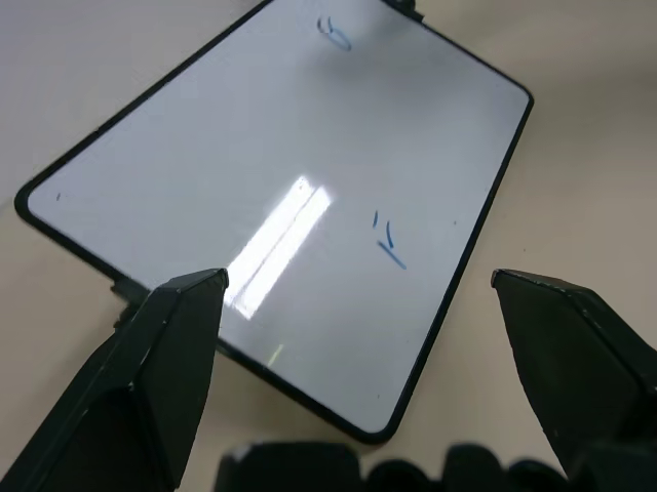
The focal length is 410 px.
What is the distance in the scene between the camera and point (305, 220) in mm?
212

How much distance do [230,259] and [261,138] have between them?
75 mm

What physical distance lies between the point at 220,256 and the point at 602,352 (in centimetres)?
15.9

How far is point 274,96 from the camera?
241 millimetres

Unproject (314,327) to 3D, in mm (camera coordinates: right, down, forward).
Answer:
(-7, 37, 189)

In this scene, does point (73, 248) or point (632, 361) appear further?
point (73, 248)

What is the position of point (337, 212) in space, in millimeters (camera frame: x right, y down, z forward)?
(5, -19, 219)

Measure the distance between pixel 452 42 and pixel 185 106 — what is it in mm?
215

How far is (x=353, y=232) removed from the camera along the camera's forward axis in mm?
216

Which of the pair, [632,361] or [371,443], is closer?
[632,361]

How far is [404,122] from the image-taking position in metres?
0.261

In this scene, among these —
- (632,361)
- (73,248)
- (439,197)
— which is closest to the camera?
(632,361)

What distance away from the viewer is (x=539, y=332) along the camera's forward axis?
0.272 feet

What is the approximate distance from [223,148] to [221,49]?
0.240 ft

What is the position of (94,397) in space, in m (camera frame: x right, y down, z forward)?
(-0.033, 0.021, 0.056)

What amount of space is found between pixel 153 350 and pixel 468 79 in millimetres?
302

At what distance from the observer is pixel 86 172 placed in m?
0.187

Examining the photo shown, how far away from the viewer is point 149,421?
0.061 metres

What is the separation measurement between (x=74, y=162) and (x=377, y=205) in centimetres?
15.2

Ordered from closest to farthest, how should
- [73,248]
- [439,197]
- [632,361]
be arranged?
[632,361] < [73,248] < [439,197]

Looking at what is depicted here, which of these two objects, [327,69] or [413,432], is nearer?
[413,432]

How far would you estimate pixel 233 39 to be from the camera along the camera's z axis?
25.0 cm

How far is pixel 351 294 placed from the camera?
0.659 feet
